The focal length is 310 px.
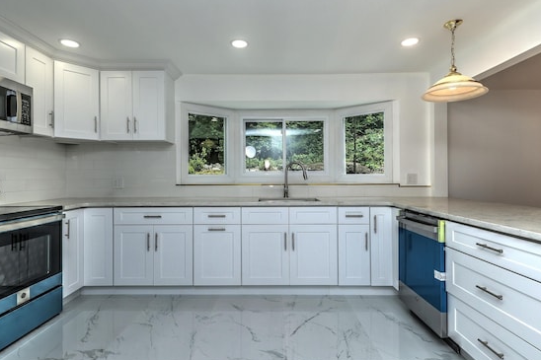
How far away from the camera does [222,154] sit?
358cm

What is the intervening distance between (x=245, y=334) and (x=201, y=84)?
2464mm

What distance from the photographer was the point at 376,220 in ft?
9.04

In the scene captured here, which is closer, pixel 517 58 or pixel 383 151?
pixel 517 58

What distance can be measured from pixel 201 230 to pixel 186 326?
0.82 m

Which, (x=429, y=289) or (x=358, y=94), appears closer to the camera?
(x=429, y=289)

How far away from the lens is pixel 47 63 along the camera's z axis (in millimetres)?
2652

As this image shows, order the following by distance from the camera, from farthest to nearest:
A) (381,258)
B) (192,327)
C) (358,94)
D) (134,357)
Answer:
(358,94)
(381,258)
(192,327)
(134,357)

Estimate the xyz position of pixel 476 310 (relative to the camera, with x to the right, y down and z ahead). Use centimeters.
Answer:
(112, 70, 165)

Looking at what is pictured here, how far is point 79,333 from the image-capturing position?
84.3 inches

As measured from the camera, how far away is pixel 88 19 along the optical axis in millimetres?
2098

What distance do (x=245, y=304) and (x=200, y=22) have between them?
225 centimetres

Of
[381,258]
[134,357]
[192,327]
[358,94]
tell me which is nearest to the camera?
[134,357]

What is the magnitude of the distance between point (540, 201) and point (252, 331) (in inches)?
148

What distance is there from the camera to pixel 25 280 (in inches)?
81.6

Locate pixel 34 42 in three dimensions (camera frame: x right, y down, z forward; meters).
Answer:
(-1.88, -1.09, 2.43)

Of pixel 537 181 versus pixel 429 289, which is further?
pixel 537 181

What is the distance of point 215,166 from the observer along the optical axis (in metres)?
3.55

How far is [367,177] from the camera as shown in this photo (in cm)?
344

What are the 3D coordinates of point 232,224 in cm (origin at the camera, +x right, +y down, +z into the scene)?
(-34, 40, 279)

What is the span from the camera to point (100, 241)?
2800 millimetres

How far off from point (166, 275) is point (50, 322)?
86 centimetres

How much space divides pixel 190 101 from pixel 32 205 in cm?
169
